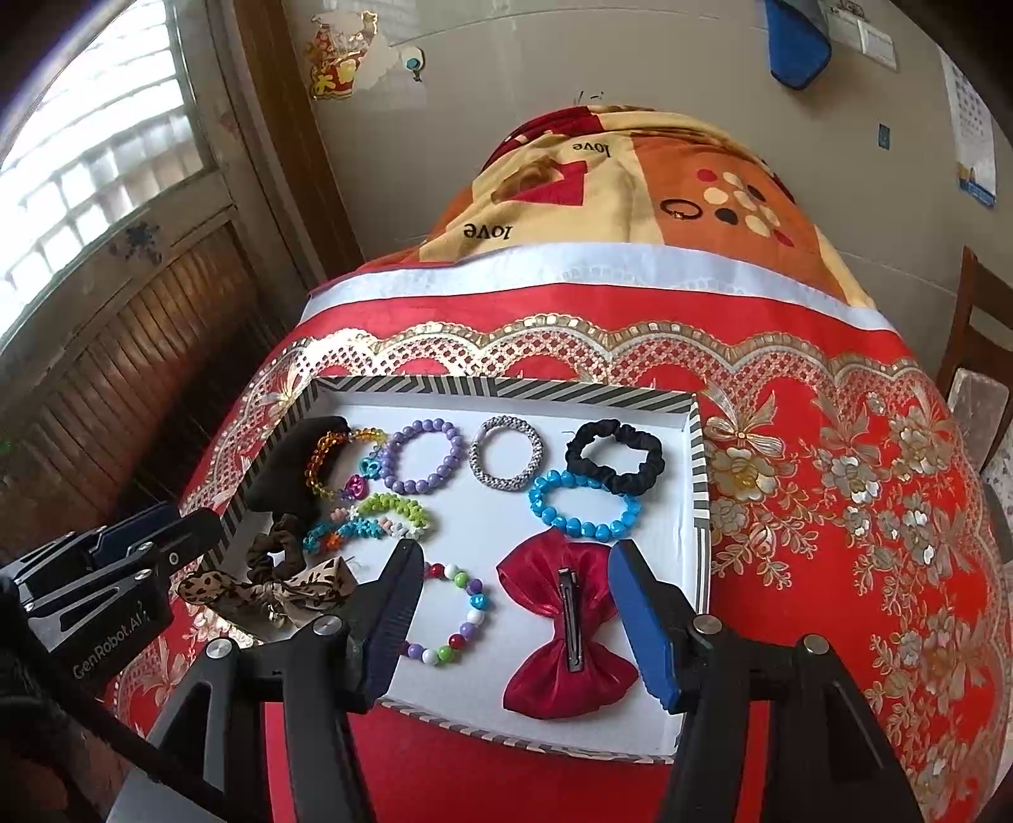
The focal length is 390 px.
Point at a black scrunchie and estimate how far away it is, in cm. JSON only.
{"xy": [620, 484], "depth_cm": 23.9}
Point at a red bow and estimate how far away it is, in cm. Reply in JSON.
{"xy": [543, 690], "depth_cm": 16.8}
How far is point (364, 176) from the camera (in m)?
0.568
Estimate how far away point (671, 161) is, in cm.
38.9
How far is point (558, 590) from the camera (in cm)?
19.8
